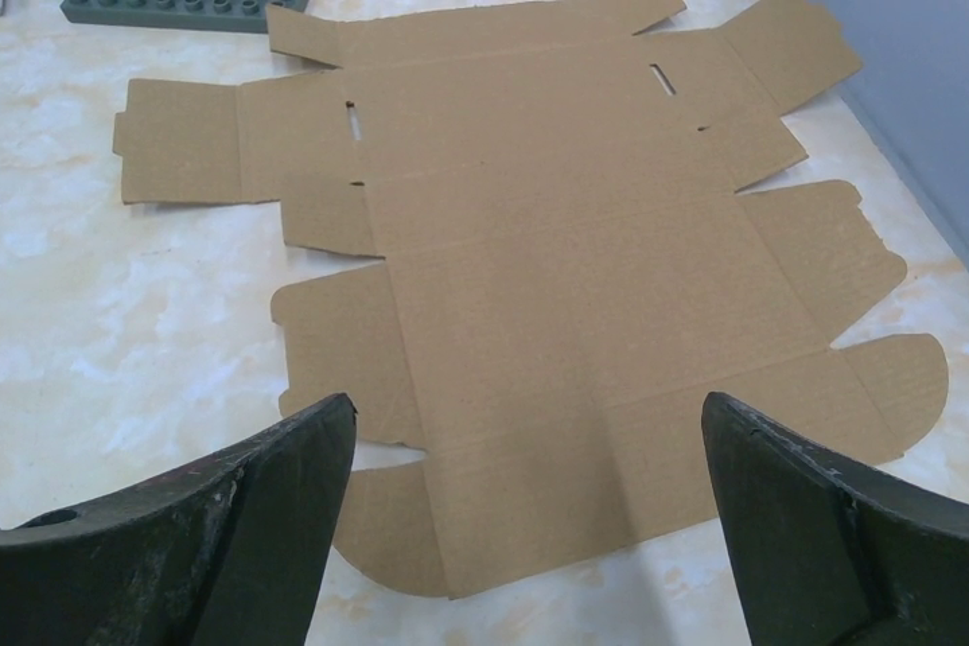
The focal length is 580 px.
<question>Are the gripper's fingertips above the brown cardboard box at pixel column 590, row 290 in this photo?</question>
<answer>no</answer>
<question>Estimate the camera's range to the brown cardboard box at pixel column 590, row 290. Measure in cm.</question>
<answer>25.1 cm</answer>
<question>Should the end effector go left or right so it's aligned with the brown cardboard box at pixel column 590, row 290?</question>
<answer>right</answer>
